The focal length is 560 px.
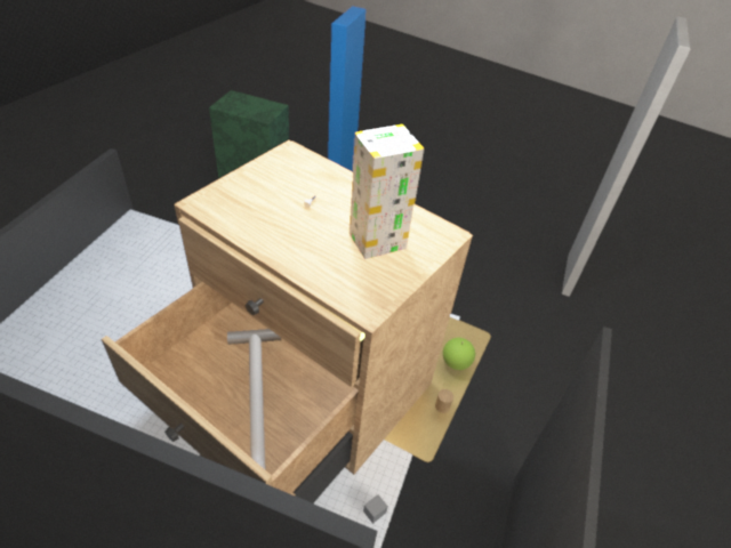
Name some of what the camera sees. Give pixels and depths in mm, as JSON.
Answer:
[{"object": "hammer", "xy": [255, 386], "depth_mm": 1063}, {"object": "block", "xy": [375, 508], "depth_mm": 1076}, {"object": "box", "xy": [384, 190], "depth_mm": 842}, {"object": "cylinder", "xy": [444, 401], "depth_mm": 1244}]

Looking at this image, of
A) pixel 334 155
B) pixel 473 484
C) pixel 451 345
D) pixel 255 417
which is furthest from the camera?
pixel 334 155

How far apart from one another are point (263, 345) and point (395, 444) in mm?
360

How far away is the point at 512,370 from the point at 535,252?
760 millimetres

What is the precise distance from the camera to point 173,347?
1144 mm

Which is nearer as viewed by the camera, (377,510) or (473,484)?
(377,510)

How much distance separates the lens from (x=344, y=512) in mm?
1100

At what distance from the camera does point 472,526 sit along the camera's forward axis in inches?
70.77

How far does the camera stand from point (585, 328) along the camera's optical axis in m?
2.438

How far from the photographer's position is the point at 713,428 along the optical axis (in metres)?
2.124

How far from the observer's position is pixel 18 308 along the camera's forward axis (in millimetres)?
1398

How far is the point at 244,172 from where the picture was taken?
108.2 cm

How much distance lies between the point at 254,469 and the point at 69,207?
98.9 cm

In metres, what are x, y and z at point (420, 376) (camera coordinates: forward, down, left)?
(1.206, 0.222, -0.120)

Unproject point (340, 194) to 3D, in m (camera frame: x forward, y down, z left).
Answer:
(1.055, -0.151, 0.047)

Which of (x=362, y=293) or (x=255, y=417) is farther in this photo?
(x=255, y=417)

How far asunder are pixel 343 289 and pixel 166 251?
88.1 centimetres

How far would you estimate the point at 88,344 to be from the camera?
1.338 metres
